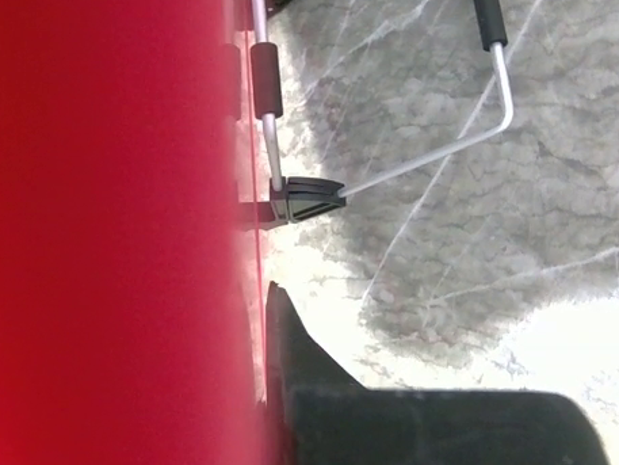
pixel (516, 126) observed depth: 234 millimeters
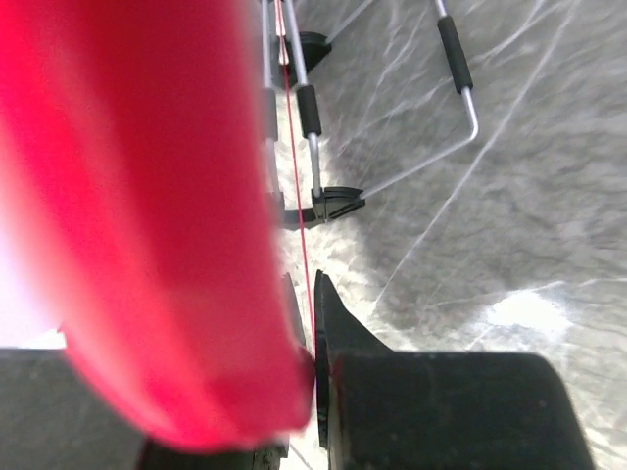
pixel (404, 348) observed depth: 288 millimeters
